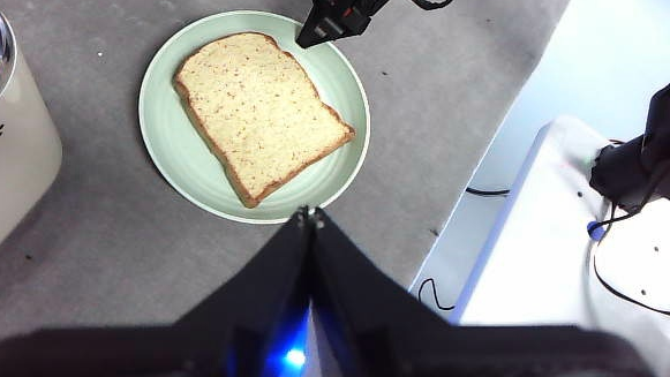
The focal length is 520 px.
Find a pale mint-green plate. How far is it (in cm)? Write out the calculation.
Location: (183, 159)
Edges: (155, 55), (351, 180)
Span in pixels = √((351 − 155)² + (180 − 55)²) = 232 px
Actual span ≈ 20.4 cm
Distance = focal length × actual span ÷ span in pixels = 520 × 20.4 ÷ 232 = 45.7 cm
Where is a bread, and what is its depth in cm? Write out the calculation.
Location: (253, 104)
Edges: (211, 43), (301, 170)
Span in pixels = √((301 − 211)² + (170 − 43)²) = 156 px
Actual span ≈ 14.2 cm
Distance = focal length × actual span ÷ span in pixels = 520 × 14.2 ÷ 156 = 47.3 cm
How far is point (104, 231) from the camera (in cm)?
40.3
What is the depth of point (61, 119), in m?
0.428
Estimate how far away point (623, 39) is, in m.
1.700
